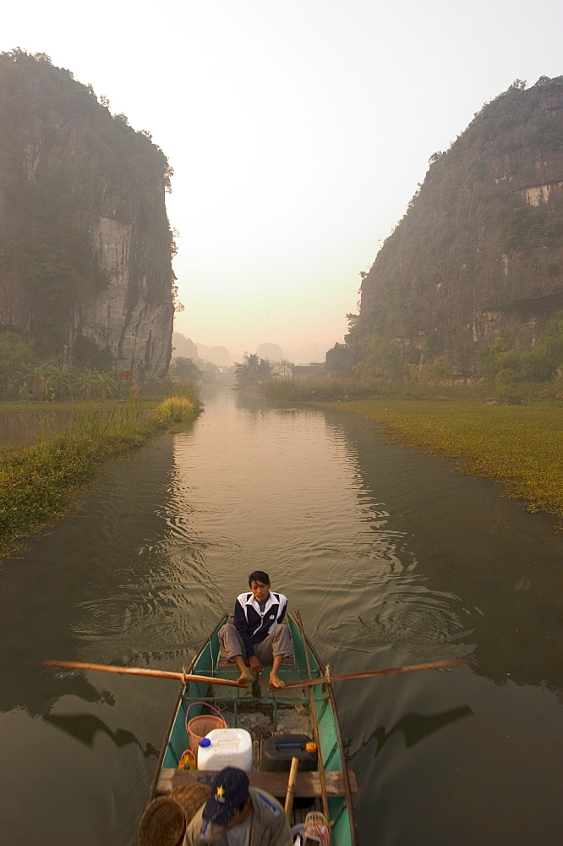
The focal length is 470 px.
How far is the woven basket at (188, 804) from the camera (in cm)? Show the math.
Endpoints: (179, 805), (209, 786)
Physical span ≈ 21.6 cm
Span in pixels = √((209 - 179)² + (805 - 786)²) = 36 px
Depth = focal length · physical span / span in pixels = 470 · 21.6 / 36 = 282.0 cm
